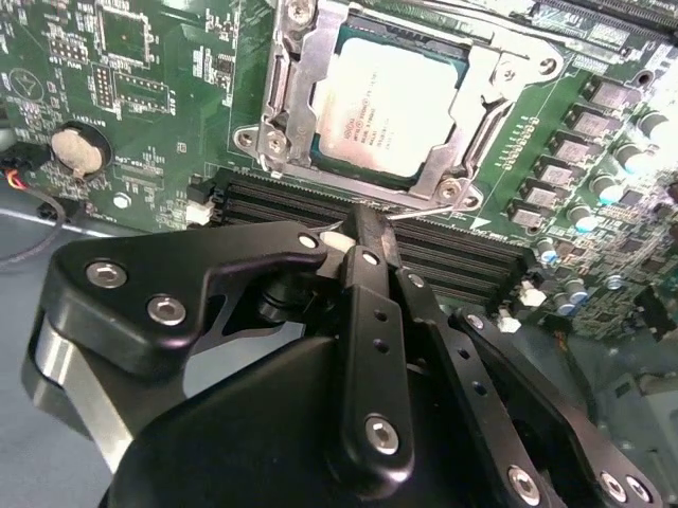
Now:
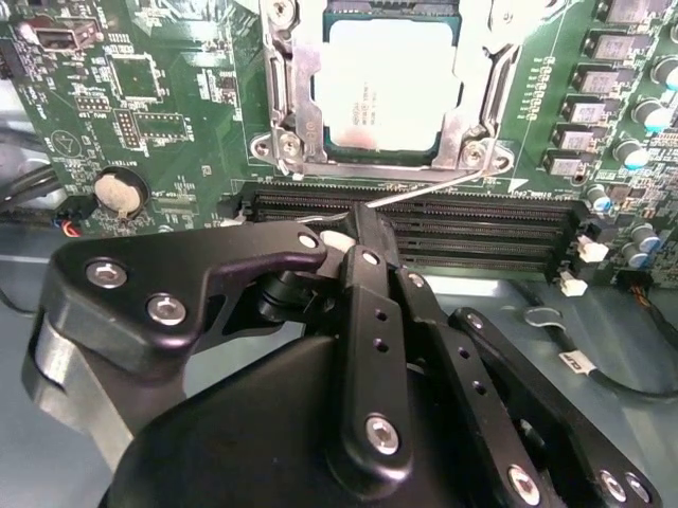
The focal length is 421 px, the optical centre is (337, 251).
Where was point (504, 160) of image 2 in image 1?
[474, 199]
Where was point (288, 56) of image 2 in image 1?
[295, 57]
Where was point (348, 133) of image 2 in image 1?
[336, 145]
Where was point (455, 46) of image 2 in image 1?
[456, 88]
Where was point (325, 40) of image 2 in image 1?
[336, 52]
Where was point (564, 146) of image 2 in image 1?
[529, 199]
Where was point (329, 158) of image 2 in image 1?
[313, 164]
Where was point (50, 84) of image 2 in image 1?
[21, 17]
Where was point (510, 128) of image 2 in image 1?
[486, 172]
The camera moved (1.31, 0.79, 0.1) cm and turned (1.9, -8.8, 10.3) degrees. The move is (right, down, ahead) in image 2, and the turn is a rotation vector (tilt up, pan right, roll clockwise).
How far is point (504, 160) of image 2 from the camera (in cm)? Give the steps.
In image 1: (474, 199)
Lens distortion: small
Without the rotation = (474, 199) rotated by (-1.9, 8.8, -10.3) degrees = (537, 179)
Disparity in x = 537 − 504 = 33 px
Pixels from centre = 537 − 337 = 200 px
Depth = (focal length × move right − pixels from centre × move ahead) ÷ disparity = (421 × 1.31 − 200 × 0.1) ÷ 33 = (551.51 − 20) ÷ 33 = 531.51 ÷ 33 = 16.1 cm
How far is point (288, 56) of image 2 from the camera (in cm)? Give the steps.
In image 1: (295, 57)
Lens distortion: small
Without the rotation = (295, 57) rotated by (-1.9, 8.8, -10.3) degrees = (328, 80)
Disparity in x = 328 − 288 = 40 px
Pixels from centre = 328 − 337 = -9 px
Depth = (focal length × move right − pixels from centre × move ahead) ÷ disparity = (421 × 1.31 − (-9) × 0.1) ÷ 40 = (551.51 − (-0.9)) ÷ 40 = 552.41 ÷ 40 = 13.8 cm
